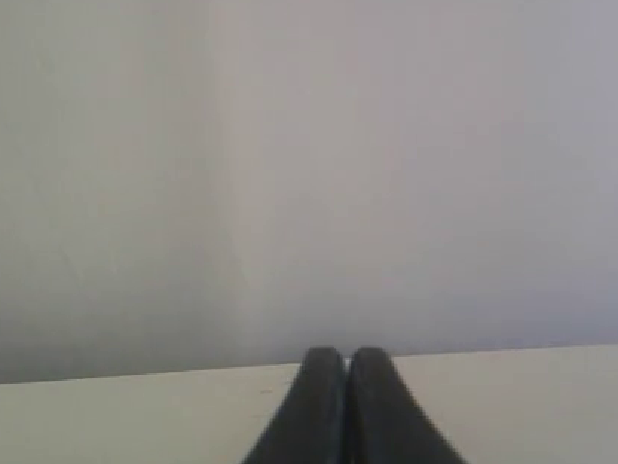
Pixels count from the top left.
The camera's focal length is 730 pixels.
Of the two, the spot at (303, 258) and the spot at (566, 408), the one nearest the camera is the spot at (566, 408).
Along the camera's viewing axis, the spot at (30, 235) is eight hundred three millimetres out.
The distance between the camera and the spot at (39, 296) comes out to eight hundred forty-two millimetres.
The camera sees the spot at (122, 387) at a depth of seven hundred ninety-six millimetres.
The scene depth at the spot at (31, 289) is eight hundred thirty-nine millimetres.
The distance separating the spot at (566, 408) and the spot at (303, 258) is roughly two hundred eighty-six millimetres.
